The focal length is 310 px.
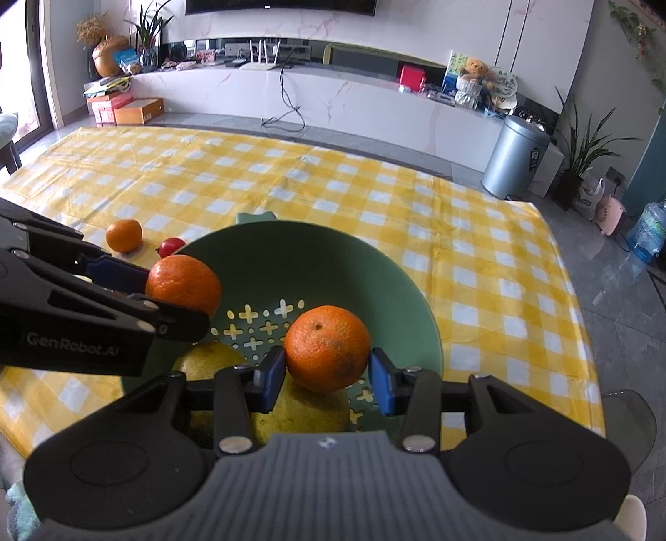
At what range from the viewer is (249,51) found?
152.0 centimetres

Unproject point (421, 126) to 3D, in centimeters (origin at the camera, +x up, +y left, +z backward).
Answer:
(80.4, -48.6, -144.5)

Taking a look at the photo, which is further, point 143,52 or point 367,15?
point 143,52

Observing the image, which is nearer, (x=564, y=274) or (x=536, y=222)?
(x=564, y=274)

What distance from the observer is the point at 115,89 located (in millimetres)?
1479

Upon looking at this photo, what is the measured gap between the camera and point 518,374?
0.828 ft

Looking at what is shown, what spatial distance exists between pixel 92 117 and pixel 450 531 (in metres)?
2.892

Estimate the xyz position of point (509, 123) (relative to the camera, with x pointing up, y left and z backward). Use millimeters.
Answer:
(732, -844, -1142)

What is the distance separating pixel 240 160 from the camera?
0.461 m

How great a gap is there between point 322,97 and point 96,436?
1.740m

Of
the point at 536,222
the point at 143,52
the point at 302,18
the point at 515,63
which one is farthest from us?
the point at 143,52

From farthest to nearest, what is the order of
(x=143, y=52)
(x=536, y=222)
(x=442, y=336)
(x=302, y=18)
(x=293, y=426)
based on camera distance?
(x=143, y=52) > (x=302, y=18) > (x=536, y=222) > (x=442, y=336) > (x=293, y=426)

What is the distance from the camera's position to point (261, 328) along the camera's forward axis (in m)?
0.267

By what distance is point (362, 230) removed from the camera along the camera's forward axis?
0.372m

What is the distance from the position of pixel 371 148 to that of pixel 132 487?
1.632 m

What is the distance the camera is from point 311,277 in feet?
0.862

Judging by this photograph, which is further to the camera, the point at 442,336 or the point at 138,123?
the point at 138,123

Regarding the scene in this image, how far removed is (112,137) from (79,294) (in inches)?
26.67

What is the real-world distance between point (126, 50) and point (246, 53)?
103.2 cm

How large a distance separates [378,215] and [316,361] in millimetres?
300

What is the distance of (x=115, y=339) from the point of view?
8.1 centimetres

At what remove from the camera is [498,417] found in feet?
0.203

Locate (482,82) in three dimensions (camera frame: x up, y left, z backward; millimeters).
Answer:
(1071, -834, -1289)
